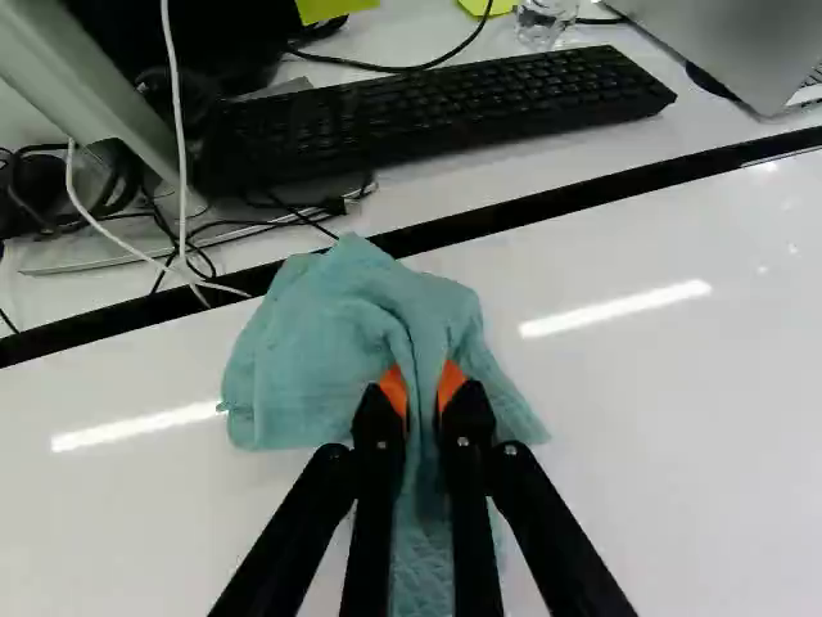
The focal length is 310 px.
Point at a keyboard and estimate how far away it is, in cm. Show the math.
Pixel: (437, 109)
Edge pixels: (203, 151), (657, 80)
Size in the image = √((657 − 203)² + (151 − 80)²) = 460 px
True size ≈ 42.9 cm
Distance = focal length × true size / size in the image = 310 × 42.9 / 460 = 28.9 cm
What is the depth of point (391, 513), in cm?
10.1
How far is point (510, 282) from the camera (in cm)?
24.1
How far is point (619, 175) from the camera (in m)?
0.275
